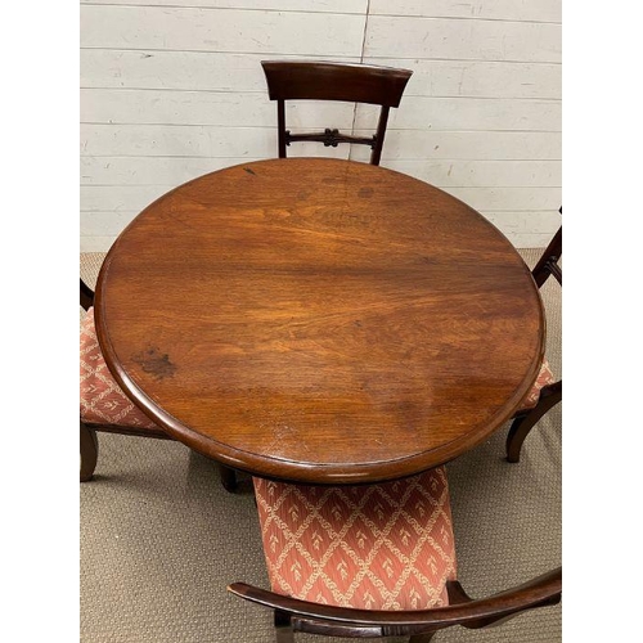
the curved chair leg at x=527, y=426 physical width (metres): 0.06
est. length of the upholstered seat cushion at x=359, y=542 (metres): 0.45
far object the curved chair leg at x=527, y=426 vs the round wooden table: curved chair leg
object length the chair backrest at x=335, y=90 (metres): 0.40
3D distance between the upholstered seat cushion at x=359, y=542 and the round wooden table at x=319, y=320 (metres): 0.53
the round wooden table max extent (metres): 1.06
